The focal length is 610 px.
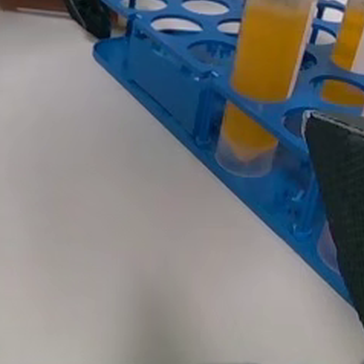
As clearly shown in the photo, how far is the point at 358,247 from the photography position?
90 millimetres

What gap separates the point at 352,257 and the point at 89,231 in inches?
6.35

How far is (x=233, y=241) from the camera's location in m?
0.25

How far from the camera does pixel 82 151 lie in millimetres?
282

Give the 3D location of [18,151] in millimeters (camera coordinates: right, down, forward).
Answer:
(-76, -14, 275)

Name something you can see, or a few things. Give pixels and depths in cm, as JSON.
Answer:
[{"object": "rack", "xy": [179, 78], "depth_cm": 29.4}]

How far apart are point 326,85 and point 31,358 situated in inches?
7.19

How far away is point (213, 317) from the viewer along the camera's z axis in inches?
8.58

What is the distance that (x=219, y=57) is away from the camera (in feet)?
0.99

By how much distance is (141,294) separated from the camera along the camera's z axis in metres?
0.22

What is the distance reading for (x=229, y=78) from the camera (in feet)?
0.90

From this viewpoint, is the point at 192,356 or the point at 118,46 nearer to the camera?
the point at 192,356

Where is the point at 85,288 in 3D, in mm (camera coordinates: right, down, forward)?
(-35, 38, 218)

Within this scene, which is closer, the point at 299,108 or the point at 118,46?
the point at 299,108

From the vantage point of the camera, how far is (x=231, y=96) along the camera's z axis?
265 mm

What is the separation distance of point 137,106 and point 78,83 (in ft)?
0.12

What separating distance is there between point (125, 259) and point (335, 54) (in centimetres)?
14.7

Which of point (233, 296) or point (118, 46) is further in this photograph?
point (118, 46)
